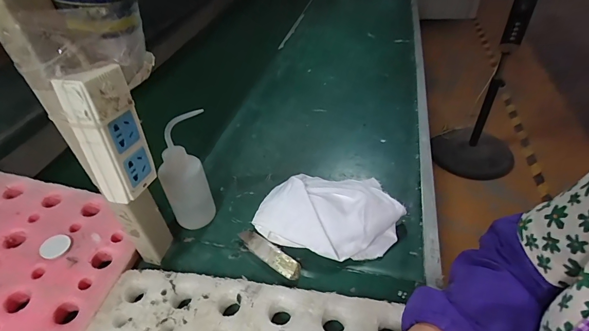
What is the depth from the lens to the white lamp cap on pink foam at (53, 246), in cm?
43.6
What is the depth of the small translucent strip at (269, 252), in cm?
46.7
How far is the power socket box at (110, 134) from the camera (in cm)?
32.5
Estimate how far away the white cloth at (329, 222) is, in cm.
49.3
